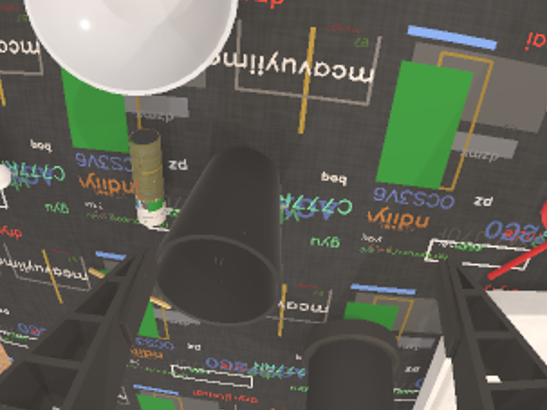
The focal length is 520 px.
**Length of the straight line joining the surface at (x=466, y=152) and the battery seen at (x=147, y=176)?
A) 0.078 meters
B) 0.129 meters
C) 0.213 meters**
C

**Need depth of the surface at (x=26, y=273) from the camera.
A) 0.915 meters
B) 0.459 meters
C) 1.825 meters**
B

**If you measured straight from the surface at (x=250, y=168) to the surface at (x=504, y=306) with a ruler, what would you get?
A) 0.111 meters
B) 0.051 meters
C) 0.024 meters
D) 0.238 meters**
D

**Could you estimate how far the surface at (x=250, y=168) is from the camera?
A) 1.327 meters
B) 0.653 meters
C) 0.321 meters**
C

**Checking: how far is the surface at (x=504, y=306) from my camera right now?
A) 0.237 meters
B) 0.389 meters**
B

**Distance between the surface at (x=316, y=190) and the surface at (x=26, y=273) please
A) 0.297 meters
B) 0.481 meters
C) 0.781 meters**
A

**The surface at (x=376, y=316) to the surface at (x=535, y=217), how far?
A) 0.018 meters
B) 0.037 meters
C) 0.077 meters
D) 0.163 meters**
D

